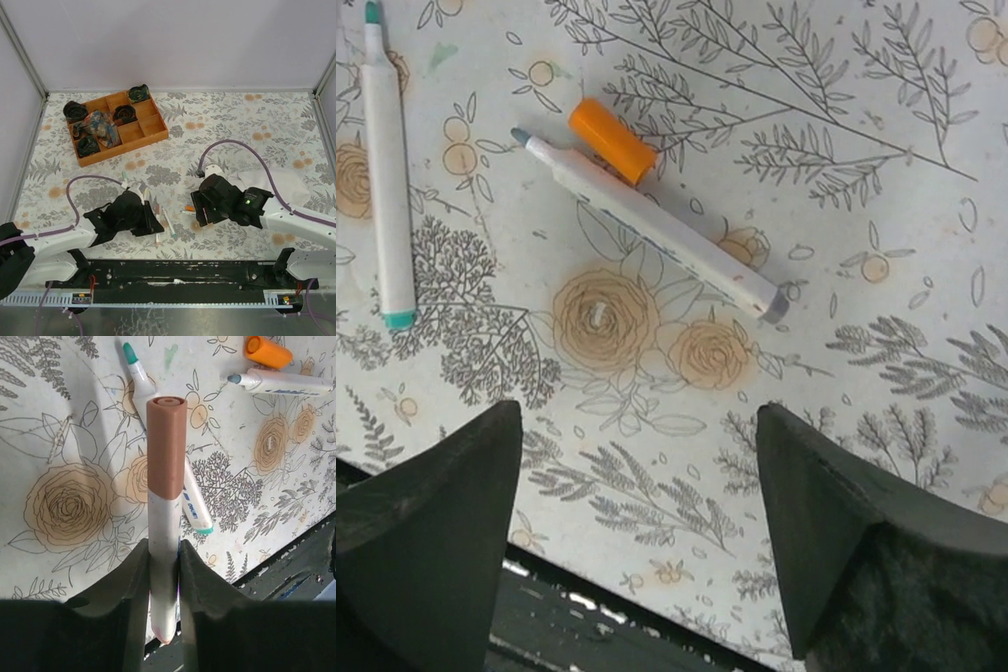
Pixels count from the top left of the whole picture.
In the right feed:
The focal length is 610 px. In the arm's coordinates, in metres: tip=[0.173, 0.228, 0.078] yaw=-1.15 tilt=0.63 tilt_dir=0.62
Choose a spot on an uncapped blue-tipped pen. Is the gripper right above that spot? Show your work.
Uncapped blue-tipped pen: pixel (657, 232)
Spot straight below the gripper: (669, 333)
Gap right in the picture ≈ -0.003 m
Gap up in the picture ≈ 0.037 m
Picture right, in the arm's axes = (cos(yaw), sin(yaw)) = (cos(-1.15), sin(-1.15)) = (0.408, -0.913)
Picture up, in the arm's axes = (-sin(yaw), cos(yaw)) = (0.913, 0.408)
Move = gap right × picture right + gap up × picture up = -0.003 × (0.408, -0.913) + 0.037 × (0.913, 0.408) = (0.033, 0.018) m
New position = tip + move = (0.173, 0.228) + (0.033, 0.018) = (0.206, 0.246) m
Distance to move = √(0.033² + 0.018²) = 0.038 m
Lined up (within 0.02 m)? 0.038 ≥ 0.02, so no
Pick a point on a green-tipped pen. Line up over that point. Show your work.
Green-tipped pen: pixel (388, 168)
Spot straight below the gripper: (669, 333)
Gap right in the picture ≈ -0.100 m
Gap up in the picture ≈ 0.059 m
Picture right, in the arm's axes = (cos(yaw), sin(yaw)) = (cos(-1.15), sin(-1.15)) = (0.408, -0.913)
Picture up, in the arm's axes = (-sin(yaw), cos(yaw)) = (0.913, 0.408)
Move = gap right × picture right + gap up × picture up = -0.100 × (0.408, -0.913) + 0.059 × (0.913, 0.408) = (0.013, 0.115) m
New position = tip + move = (0.173, 0.228) + (0.013, 0.115) = (0.186, 0.343) m
Distance to move = √(0.013² + 0.115²) = 0.116 m
Lined up already (within 0.02 m)? 0.116 ≥ 0.02, so no
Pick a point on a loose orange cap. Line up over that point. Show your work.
Loose orange cap: pixel (613, 140)
Spot straight below the gripper: (669, 333)
Gap right in the picture ≈ -0.018 m
Gap up in the picture ≈ 0.067 m
Picture right, in the arm's axes = (cos(yaw), sin(yaw)) = (cos(-1.15), sin(-1.15)) = (0.408, -0.913)
Picture up, in the arm's axes = (-sin(yaw), cos(yaw)) = (0.913, 0.408)
Move = gap right × picture right + gap up × picture up = -0.018 × (0.408, -0.913) + 0.067 × (0.913, 0.408) = (0.054, 0.044) m
New position = tip + move = (0.173, 0.228) + (0.054, 0.044) = (0.227, 0.272) m
Distance to move = √(0.054² + 0.044²) = 0.070 m
Lined up already (within 0.02 m)? 0.070 ≥ 0.02, so no
